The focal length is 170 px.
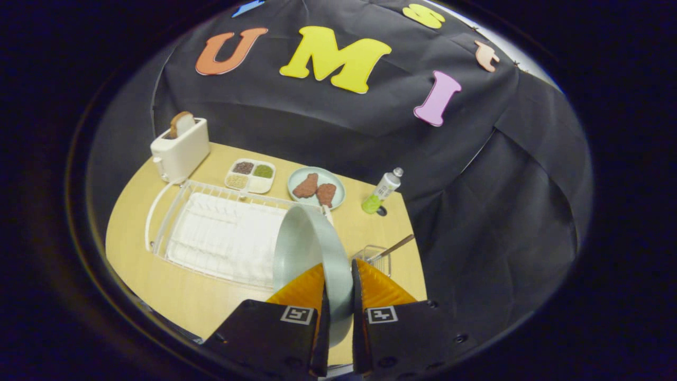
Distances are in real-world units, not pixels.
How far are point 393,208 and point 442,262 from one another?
20.44 inches

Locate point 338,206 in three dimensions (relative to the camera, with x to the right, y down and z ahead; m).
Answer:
(-0.017, 0.042, 0.569)

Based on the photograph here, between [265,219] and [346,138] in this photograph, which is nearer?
[265,219]

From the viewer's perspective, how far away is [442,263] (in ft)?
2.543

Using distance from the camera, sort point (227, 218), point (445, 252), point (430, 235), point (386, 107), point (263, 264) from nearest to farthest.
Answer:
point (263, 264)
point (227, 218)
point (386, 107)
point (445, 252)
point (430, 235)

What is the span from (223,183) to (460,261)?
1.127 meters

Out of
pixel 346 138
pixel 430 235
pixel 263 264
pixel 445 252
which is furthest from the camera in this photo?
pixel 430 235

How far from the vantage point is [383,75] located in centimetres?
46.7

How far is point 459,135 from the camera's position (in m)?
0.647

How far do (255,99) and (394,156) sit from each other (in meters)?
0.689

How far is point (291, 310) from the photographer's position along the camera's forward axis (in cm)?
6.5

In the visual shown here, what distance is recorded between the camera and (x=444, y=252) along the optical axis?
2.616 feet

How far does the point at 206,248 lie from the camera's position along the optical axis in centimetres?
30.0

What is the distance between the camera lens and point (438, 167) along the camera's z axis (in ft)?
2.647

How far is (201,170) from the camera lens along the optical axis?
0.462 metres

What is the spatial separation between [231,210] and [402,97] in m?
0.753

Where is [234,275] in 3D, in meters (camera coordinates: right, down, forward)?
(-0.253, 0.216, 0.291)

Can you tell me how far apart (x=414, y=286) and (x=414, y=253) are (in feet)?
0.496

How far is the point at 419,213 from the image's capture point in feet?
3.558

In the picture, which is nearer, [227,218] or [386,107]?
[227,218]

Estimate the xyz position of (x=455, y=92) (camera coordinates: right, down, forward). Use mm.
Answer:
(486, -510, 475)

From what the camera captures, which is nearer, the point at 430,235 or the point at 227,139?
the point at 227,139

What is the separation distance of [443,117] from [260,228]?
33.81 inches
